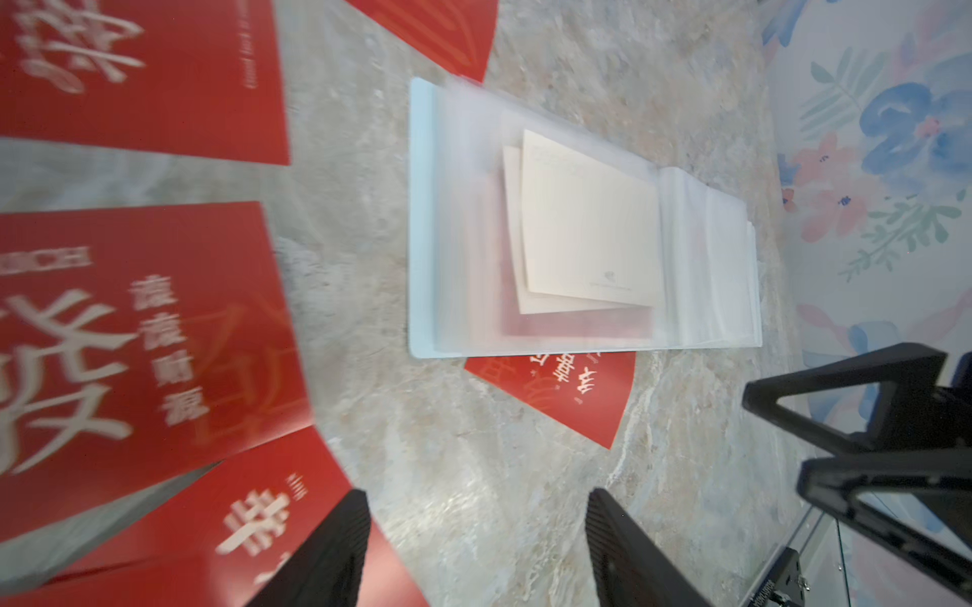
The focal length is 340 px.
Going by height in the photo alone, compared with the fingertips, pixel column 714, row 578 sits lower.
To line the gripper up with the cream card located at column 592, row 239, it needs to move 8 cm to the right.
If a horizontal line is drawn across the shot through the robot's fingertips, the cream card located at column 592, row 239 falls above it.
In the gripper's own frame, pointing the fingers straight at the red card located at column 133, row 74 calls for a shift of 12 cm to the left and 10 cm up.
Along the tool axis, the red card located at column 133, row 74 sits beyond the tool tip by 8 cm.
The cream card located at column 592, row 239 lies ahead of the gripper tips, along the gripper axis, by 16 cm.
